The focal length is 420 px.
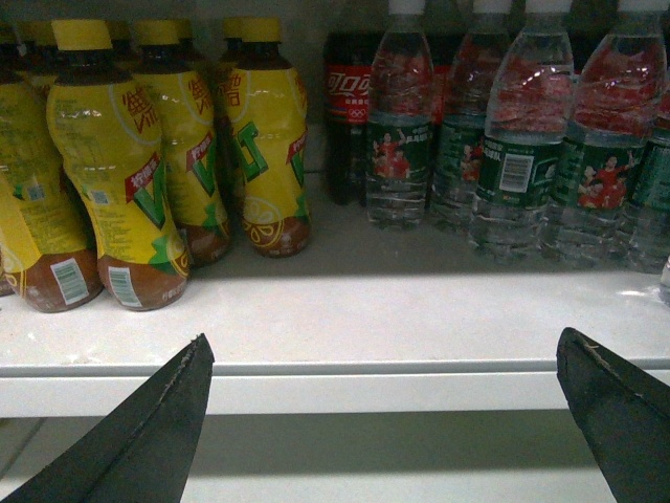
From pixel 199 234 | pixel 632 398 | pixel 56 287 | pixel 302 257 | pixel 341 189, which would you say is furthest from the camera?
pixel 341 189

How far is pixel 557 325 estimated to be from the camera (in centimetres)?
32.5

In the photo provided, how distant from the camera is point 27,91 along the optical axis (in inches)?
10.51

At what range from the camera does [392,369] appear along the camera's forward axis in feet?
0.96

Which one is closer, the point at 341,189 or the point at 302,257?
the point at 302,257

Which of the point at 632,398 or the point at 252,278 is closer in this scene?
the point at 632,398

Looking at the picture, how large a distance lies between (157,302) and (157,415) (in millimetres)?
282

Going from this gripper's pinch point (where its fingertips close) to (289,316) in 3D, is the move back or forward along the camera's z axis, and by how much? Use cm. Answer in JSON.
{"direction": "forward", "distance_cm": 23.1}

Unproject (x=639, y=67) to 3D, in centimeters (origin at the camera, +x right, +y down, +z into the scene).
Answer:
(21.6, -14.5, 30.7)

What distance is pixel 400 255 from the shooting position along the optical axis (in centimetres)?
41.9

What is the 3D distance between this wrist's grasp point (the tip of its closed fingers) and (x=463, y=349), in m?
0.22

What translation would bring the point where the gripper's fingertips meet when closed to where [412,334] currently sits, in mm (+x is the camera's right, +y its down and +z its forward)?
(41, 32, 215)

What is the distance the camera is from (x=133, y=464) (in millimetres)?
67

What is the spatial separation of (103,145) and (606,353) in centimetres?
28.2

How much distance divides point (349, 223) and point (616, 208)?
0.26 metres

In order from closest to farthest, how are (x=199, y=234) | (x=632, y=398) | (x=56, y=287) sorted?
(x=632, y=398), (x=56, y=287), (x=199, y=234)

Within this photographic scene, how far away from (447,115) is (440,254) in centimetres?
13.5

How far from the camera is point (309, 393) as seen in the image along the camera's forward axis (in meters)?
0.28

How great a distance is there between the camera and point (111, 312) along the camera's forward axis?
0.33 meters

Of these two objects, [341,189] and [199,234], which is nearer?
[199,234]

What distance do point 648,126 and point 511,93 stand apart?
108mm

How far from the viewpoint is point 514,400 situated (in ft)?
0.95

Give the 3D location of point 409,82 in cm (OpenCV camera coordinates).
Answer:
(5.8, -16.6, 38.4)

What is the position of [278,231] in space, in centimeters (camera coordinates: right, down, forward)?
(-6.2, -2.9, 38.5)

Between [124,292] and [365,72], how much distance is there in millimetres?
309

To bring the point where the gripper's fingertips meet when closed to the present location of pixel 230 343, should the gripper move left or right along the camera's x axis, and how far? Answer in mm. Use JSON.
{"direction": "left", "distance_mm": 93}

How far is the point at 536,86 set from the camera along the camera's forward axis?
0.33m
